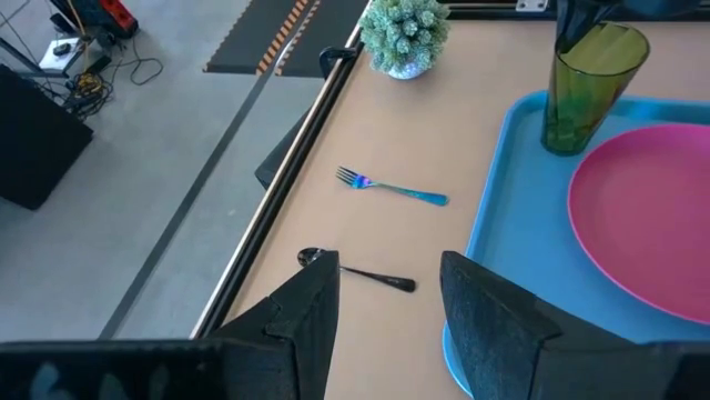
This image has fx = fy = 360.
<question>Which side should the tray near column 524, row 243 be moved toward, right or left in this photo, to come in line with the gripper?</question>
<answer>left</answer>
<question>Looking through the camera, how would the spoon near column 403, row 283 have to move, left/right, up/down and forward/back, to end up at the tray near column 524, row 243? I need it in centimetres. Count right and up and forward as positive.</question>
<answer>(15.4, 5.6, -2.0)</answer>
